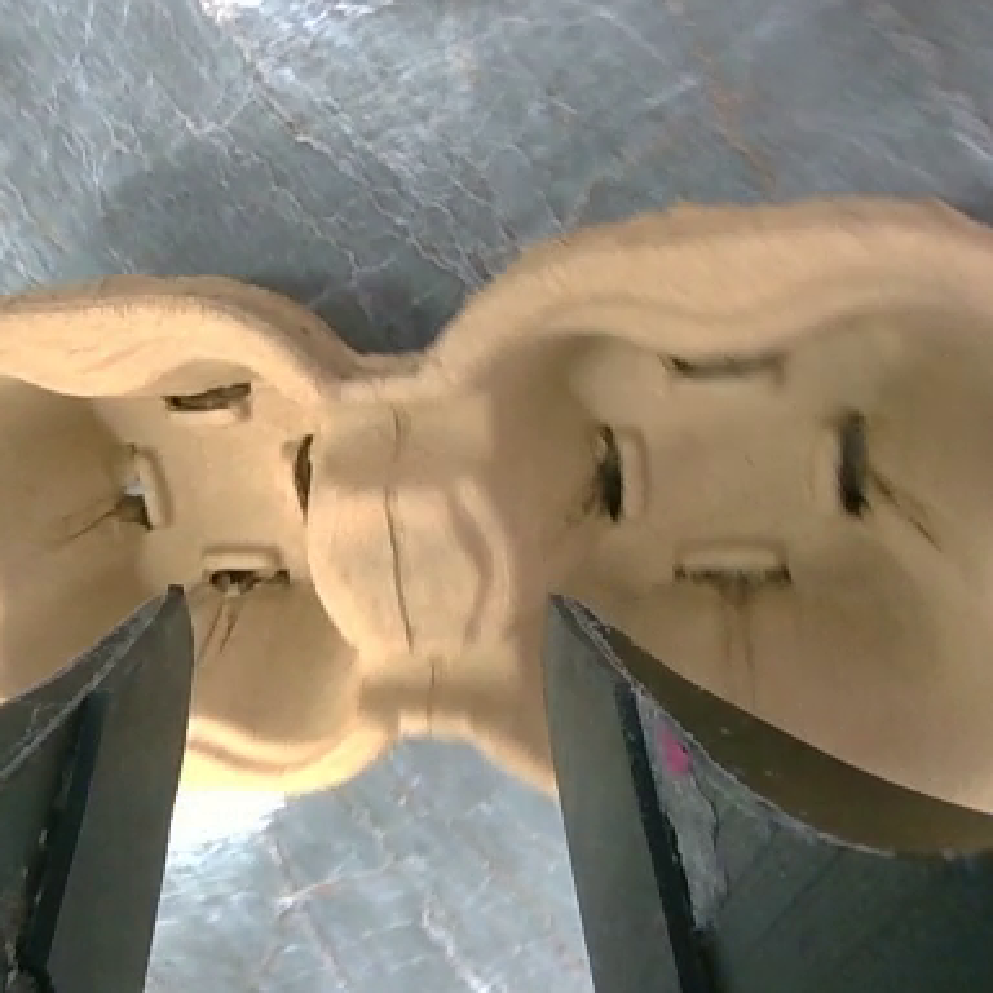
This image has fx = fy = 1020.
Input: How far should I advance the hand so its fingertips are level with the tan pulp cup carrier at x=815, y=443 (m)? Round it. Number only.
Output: 0.05
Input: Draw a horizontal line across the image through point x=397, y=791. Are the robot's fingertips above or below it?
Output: above
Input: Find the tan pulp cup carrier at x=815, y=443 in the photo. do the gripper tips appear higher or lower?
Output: lower
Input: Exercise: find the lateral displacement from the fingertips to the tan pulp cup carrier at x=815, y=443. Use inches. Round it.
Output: 3 right
